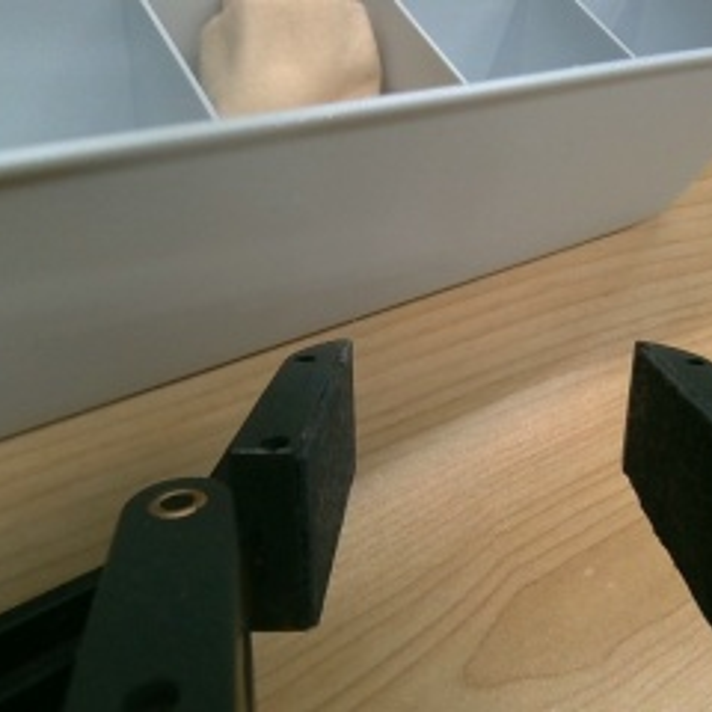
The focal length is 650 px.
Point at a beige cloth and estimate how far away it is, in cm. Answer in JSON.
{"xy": [289, 51], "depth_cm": 15.3}
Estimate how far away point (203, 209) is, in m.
0.10
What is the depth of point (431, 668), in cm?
13.5
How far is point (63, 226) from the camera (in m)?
0.09
